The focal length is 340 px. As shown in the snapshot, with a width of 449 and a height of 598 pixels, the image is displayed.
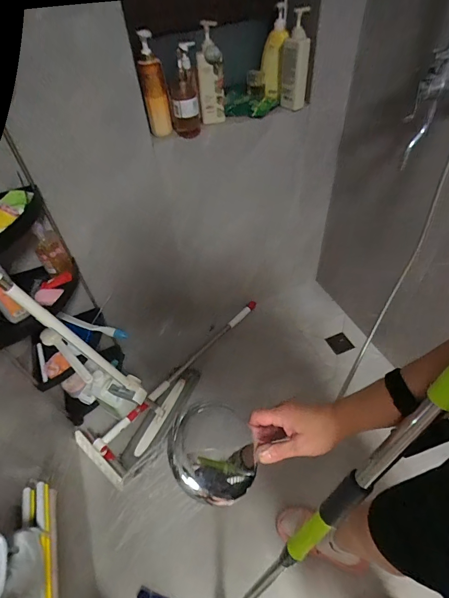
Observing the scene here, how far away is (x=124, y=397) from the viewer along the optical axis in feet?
4.02

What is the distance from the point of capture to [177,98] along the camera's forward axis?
1.01 metres

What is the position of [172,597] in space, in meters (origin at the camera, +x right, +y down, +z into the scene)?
(-0.159, 0.918, 1.040)

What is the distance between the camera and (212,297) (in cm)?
180.7

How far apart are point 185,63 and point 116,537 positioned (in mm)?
1493

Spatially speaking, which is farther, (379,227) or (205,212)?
(205,212)

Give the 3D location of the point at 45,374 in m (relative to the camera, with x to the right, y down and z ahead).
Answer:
(-0.646, 0.272, 1.223)

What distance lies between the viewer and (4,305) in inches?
38.68

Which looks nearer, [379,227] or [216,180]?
[379,227]

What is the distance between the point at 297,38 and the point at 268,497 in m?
1.49

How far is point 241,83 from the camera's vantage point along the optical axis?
129.9 cm

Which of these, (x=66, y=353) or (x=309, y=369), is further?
(x=309, y=369)

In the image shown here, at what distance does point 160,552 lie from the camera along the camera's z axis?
1101 mm

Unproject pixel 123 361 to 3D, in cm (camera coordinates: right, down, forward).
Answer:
(-48.7, 30.3, 164.3)

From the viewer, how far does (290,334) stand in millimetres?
1712

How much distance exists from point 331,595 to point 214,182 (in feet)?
4.79

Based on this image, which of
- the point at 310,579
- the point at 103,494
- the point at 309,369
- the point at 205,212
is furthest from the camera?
the point at 309,369

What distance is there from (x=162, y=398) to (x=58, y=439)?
1.339 ft

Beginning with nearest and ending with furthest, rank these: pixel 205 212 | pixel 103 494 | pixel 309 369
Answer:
pixel 103 494, pixel 205 212, pixel 309 369

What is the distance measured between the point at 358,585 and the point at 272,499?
332 mm

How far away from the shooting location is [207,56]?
0.96 m

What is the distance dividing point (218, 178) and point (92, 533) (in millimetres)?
1361

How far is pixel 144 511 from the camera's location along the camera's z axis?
118.9cm
